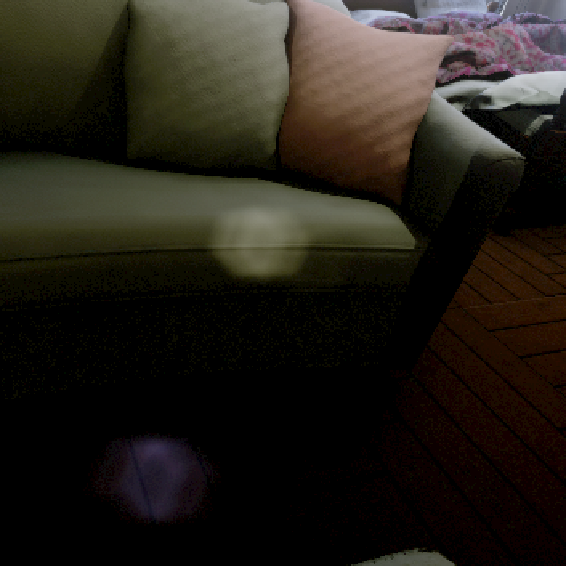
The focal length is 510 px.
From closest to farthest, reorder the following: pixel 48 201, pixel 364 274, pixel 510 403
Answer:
pixel 48 201
pixel 364 274
pixel 510 403

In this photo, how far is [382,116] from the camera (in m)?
1.33

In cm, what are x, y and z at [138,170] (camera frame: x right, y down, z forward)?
(-36, -27, 126)

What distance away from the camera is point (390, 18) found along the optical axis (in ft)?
10.9

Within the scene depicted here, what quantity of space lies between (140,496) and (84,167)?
78cm

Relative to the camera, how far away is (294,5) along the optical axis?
1.40 meters

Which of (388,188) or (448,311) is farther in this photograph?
(448,311)

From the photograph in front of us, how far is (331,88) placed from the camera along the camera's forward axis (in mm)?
1335

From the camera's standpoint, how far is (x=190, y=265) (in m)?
1.05

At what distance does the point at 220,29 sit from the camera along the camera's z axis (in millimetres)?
1267

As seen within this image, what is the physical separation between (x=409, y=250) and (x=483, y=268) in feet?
3.92

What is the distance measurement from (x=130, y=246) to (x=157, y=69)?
0.50 m

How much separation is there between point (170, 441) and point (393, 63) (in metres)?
1.05

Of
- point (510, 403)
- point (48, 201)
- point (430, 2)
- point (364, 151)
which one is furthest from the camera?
point (430, 2)

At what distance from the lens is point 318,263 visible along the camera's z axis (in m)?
1.16

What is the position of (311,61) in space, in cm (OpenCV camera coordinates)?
(6, -53, 136)

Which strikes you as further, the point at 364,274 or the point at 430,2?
the point at 430,2

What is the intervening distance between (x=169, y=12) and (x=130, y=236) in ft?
1.93

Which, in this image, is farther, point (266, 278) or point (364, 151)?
point (364, 151)

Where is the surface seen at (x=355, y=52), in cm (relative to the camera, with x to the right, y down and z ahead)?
(16, -55, 135)

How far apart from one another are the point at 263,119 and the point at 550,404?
1154 mm

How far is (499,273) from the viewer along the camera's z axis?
2277 millimetres

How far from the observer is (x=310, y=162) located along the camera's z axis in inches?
53.7
